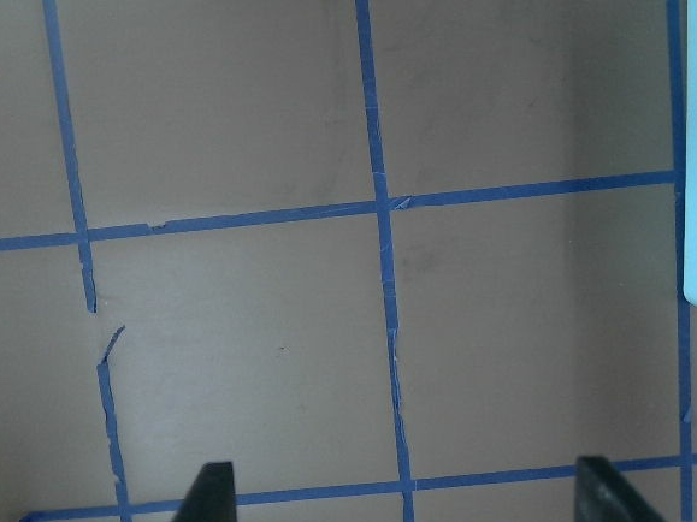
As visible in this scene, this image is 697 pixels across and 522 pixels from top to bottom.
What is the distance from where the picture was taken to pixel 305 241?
45.9 cm

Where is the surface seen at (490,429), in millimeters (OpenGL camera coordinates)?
(121, -144, -473)

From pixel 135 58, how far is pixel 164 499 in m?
0.372

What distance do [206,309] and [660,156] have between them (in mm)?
388

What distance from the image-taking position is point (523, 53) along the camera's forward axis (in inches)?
17.14

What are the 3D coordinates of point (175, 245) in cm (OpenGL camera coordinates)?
(-14.2, 1.2, -46.3)

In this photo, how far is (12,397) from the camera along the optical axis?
1.588 ft

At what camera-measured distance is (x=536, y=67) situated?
1.432ft

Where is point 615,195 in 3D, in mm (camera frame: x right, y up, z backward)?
(215, 53, -446)

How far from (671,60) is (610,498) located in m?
0.421

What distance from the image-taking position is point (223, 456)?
1.589ft

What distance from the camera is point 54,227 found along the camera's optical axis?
46.5 centimetres

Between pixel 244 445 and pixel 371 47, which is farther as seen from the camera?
pixel 244 445

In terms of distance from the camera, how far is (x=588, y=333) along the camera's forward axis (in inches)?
18.13

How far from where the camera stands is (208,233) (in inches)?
18.16

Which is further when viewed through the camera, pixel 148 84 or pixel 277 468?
pixel 277 468

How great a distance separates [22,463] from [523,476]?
17.18 inches

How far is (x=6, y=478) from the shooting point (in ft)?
1.619

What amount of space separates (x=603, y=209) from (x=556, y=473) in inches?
8.97

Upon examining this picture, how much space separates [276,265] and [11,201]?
0.223 m

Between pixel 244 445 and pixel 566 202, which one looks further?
pixel 244 445
